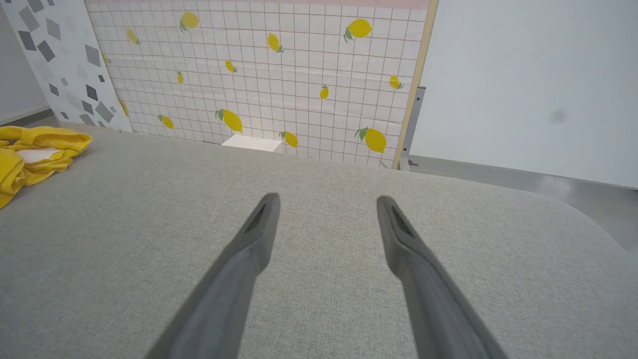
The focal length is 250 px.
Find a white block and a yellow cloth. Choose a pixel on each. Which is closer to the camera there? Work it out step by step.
White block: pixel (238, 138), depth ≈ 101.5 cm
Yellow cloth: pixel (67, 142), depth ≈ 40.5 cm
Depths: 40.5 < 101.5
Closer: yellow cloth
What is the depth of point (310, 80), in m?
0.84
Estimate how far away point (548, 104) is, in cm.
86.3
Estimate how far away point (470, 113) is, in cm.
94.6
